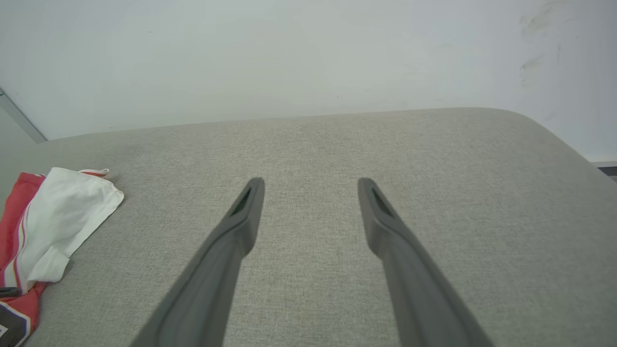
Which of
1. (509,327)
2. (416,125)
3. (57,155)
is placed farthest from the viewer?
(57,155)

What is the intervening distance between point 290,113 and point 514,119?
0.46m

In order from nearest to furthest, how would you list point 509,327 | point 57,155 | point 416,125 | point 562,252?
1. point 509,327
2. point 562,252
3. point 416,125
4. point 57,155

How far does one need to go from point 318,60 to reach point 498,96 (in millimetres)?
440

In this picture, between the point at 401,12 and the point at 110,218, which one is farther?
the point at 401,12

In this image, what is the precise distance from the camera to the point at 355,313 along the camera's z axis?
17.9 cm

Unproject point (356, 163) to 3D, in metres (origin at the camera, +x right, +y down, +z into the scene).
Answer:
(0.065, -0.010, 0.308)

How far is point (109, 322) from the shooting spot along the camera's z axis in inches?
7.57

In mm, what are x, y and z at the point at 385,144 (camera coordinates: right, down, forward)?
(112, -38, 337)

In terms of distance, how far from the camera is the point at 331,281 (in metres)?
0.20

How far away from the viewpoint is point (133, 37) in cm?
52.6

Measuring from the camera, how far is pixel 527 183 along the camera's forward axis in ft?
0.85

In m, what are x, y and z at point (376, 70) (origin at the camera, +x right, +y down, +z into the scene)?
(0.159, -0.230, 0.537)

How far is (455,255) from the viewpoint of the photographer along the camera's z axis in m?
0.20

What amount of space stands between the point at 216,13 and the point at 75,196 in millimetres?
429

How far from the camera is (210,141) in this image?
39.6cm

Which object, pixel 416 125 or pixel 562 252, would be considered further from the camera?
pixel 416 125

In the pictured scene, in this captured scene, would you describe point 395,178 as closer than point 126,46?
Yes

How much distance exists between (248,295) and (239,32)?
20.43 inches

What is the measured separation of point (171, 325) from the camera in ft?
0.17

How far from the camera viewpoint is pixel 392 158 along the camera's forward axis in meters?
0.31

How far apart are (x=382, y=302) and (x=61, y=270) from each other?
31.7 centimetres

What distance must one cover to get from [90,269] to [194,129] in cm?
28.8
